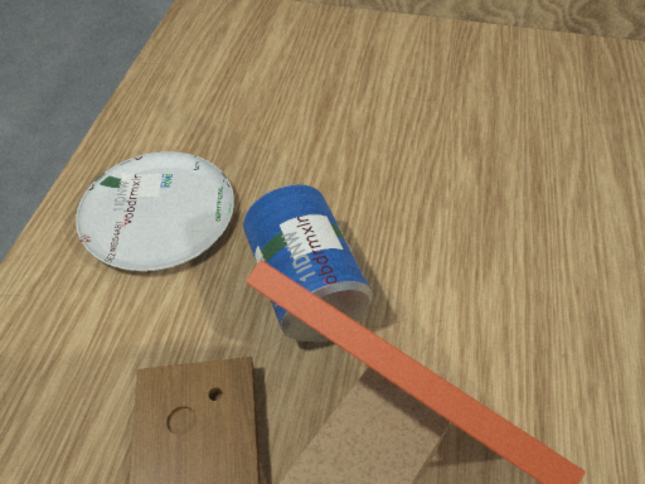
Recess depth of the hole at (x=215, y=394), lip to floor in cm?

1.1

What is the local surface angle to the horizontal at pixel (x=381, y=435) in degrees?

0

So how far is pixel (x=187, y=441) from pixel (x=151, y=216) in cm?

22.6

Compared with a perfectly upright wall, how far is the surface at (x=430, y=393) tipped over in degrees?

65

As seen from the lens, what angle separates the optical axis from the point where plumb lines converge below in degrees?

37

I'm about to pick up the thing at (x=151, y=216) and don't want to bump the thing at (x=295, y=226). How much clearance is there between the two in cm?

3.0

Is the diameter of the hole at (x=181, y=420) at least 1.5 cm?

yes

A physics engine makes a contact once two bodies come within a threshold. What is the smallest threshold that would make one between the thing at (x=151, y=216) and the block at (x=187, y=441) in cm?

9.5

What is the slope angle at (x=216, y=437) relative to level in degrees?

0

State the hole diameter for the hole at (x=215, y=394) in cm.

1.0

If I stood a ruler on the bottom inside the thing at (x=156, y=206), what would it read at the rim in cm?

1.0

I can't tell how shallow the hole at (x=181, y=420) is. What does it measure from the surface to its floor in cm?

0.4

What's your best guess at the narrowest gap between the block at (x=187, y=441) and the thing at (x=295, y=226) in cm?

2.9

